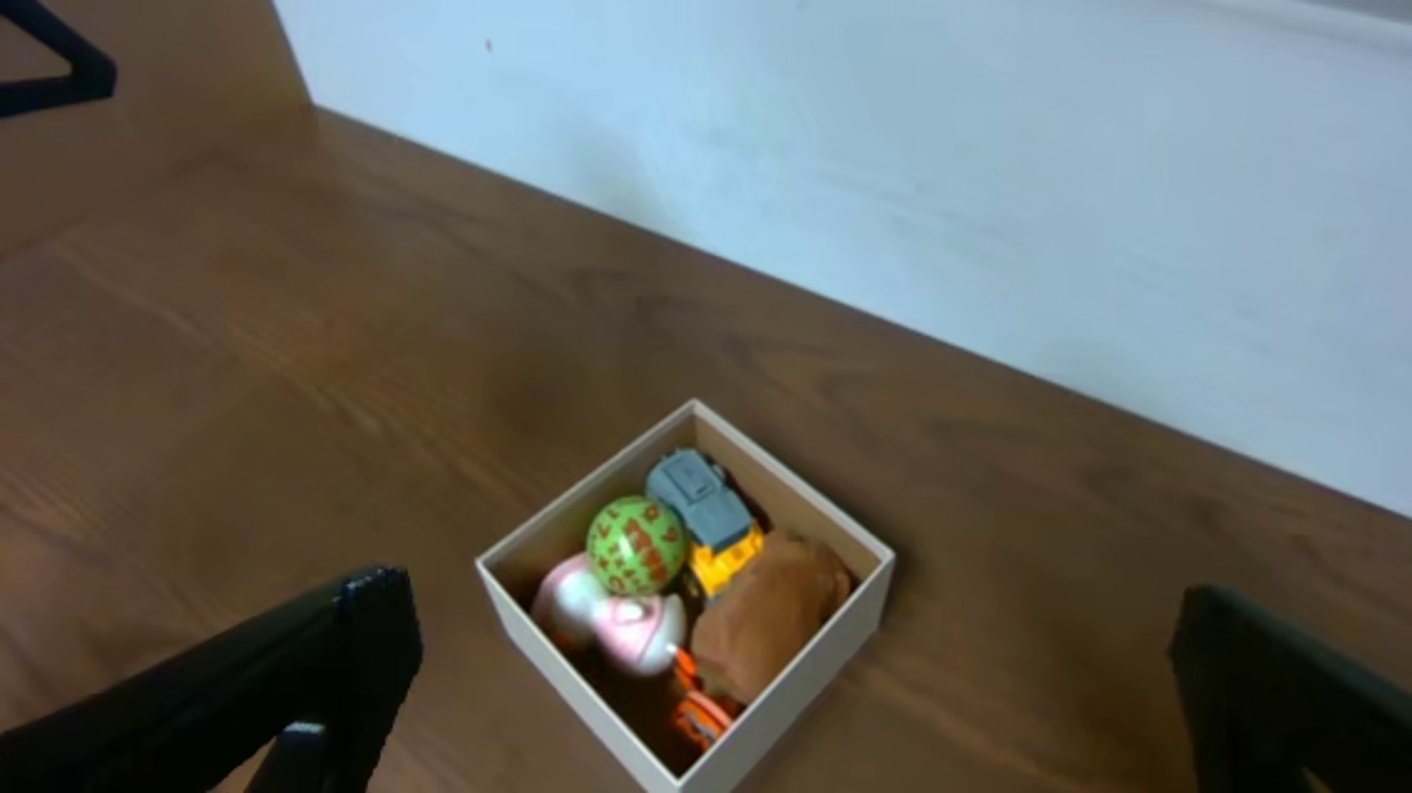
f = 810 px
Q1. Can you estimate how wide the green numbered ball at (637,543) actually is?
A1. 6.4 cm

